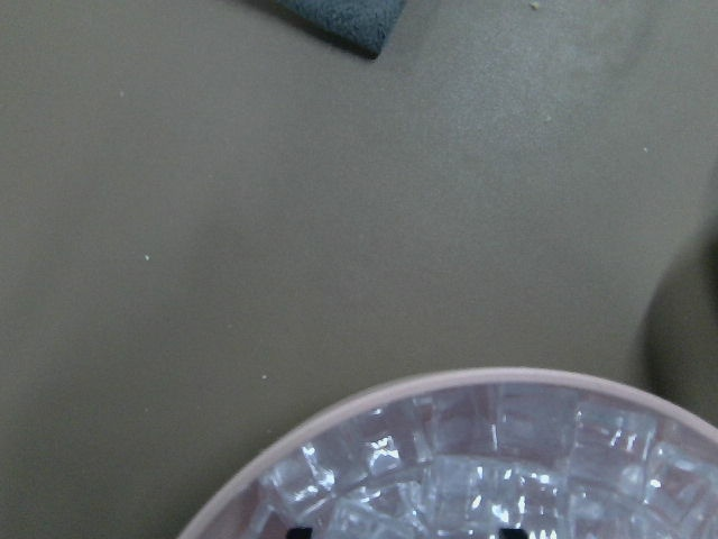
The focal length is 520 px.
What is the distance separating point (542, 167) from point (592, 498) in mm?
133

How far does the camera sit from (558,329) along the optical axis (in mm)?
228

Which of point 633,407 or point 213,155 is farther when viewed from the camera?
point 213,155

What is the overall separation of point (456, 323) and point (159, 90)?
159 mm

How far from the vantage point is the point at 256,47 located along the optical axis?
0.218m

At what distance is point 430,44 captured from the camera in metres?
0.224

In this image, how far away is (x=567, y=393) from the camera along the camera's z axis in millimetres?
172

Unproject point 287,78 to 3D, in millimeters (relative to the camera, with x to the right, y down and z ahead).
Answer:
(-31, -80, 220)

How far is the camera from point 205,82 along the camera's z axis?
21.7 cm

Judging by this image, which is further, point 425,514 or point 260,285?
point 260,285

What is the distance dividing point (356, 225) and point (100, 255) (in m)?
0.107

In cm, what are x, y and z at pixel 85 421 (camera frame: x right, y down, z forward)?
(-11.4, 6.4, 21.4)

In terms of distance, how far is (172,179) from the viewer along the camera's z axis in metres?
0.216

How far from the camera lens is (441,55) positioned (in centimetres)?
22.4

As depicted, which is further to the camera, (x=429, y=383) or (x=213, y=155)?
(x=213, y=155)

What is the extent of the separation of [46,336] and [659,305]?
264 millimetres

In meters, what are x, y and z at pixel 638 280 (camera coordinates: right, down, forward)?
(0.124, 0.005, 0.231)

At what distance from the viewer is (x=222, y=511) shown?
6.77 inches

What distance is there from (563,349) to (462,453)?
0.082m

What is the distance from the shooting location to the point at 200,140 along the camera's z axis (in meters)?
0.217

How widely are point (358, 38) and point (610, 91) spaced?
114mm
